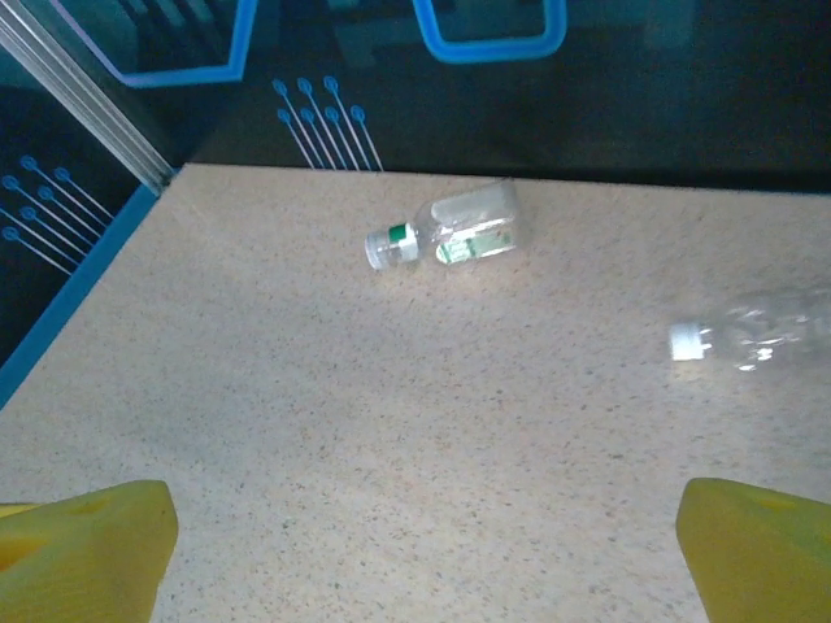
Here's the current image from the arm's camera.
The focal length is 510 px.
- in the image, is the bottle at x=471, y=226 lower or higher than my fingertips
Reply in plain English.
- The bottle at x=471, y=226 is higher in the image.
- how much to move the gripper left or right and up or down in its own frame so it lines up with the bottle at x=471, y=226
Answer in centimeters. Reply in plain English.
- Move 5.0 centimetres right and 6.8 centimetres down.
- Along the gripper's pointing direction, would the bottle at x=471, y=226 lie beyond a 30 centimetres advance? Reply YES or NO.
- YES
